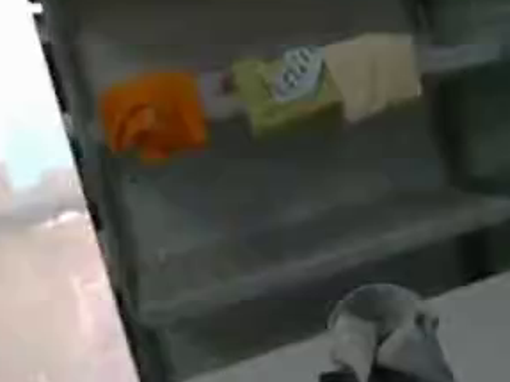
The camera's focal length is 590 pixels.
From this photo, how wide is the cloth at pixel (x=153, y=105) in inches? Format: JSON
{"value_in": 7.1}

